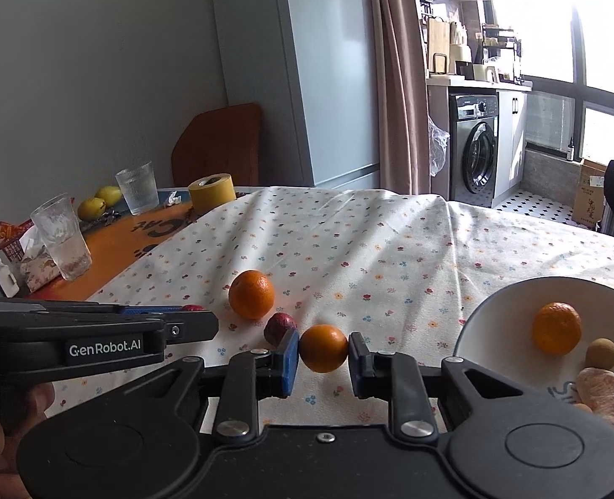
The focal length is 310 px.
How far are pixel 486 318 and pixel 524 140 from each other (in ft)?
8.576

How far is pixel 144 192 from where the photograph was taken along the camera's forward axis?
600 mm

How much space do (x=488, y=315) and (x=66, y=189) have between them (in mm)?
1343

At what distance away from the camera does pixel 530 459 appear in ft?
0.118

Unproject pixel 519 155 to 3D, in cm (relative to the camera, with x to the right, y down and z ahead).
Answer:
(165.3, -76.5, 197.6)

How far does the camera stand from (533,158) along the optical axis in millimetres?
1997

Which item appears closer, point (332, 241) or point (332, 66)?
point (332, 241)

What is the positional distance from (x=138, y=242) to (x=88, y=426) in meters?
0.490

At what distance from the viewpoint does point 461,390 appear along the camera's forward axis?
2.58 inches

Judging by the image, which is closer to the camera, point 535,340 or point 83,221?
point 535,340

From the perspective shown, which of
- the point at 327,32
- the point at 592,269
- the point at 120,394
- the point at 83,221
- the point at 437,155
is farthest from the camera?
the point at 437,155

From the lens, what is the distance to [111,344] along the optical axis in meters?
0.096

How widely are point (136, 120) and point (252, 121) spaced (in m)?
0.500

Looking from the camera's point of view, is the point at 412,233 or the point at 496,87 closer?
the point at 412,233

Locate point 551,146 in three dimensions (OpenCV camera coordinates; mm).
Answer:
(2008, -891, 1916)

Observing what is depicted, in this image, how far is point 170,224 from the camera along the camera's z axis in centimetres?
51.4

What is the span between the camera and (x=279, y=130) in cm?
102.1

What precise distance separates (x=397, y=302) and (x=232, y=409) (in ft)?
0.727

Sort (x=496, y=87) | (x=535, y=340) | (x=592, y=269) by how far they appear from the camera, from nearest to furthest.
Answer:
(x=535, y=340) → (x=592, y=269) → (x=496, y=87)

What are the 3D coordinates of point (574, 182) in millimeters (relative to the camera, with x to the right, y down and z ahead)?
(2042, -548, 1719)

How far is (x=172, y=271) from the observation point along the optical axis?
1.196ft

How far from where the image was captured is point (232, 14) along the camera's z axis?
0.944 m

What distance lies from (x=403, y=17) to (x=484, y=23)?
1.793 metres
